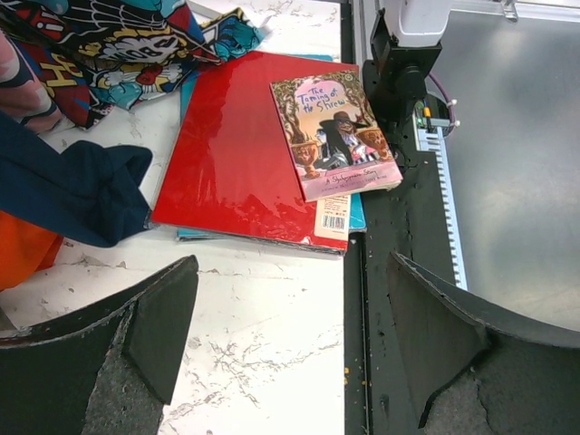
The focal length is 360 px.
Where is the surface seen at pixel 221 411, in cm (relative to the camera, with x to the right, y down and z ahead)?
(-7.7, 20.1, 36.8)

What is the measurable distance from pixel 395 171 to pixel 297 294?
20.0 cm

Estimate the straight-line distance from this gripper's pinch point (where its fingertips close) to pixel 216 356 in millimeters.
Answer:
287

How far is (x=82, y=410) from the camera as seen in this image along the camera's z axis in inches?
2.75

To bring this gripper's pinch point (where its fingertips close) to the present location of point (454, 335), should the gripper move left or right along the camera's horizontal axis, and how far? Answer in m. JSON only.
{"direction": "right", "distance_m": 0.040}

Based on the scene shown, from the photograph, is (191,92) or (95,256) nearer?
(95,256)

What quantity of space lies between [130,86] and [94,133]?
0.082 meters

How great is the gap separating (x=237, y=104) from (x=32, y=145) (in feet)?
0.928

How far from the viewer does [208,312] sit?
16.02 inches

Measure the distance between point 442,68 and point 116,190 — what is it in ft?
1.773

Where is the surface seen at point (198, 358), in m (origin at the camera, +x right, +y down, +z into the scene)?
(-0.106, 0.152, 0.386)

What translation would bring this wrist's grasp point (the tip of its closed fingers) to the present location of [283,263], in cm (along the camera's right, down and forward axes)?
(-1.3, 3.6, 28.8)

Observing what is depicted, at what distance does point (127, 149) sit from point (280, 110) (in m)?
0.212

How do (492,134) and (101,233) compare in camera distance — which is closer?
(101,233)

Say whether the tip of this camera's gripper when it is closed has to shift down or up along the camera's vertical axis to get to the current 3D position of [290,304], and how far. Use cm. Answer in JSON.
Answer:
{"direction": "down", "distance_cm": 8.2}

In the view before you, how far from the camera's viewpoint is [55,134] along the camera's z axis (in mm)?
479

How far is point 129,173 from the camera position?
455 mm

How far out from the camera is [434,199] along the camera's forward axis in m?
0.485

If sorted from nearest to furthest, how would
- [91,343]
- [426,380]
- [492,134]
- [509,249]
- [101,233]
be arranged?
[91,343], [426,380], [101,233], [509,249], [492,134]

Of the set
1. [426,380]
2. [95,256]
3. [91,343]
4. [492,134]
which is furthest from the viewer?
[492,134]

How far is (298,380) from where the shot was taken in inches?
15.21

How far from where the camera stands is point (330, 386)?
15.22 inches

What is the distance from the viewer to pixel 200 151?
0.459m

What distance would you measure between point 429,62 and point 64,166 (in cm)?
39.8

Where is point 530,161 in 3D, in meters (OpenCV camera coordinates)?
(0.354, -0.086, 0.528)

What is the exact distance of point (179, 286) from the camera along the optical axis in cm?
12.5

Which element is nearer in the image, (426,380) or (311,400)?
(426,380)
